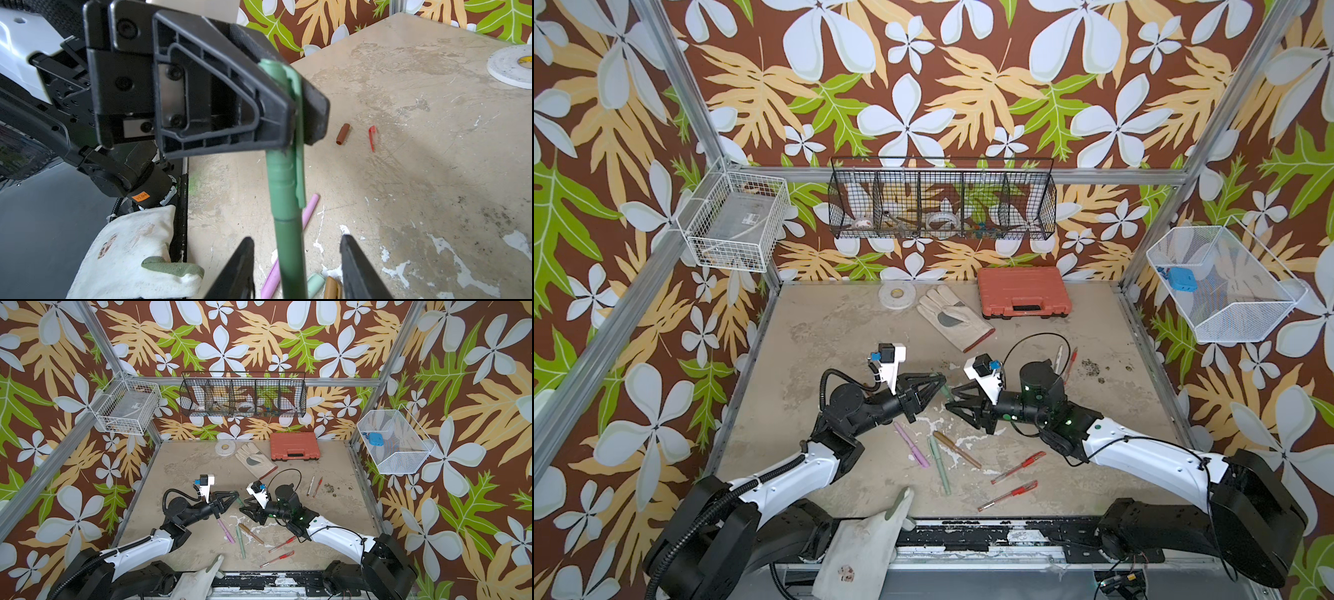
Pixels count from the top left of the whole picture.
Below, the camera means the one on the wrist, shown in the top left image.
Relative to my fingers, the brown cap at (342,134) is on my right.
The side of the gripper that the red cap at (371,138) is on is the right.
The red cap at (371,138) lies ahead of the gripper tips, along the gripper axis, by twenty-six centimetres.
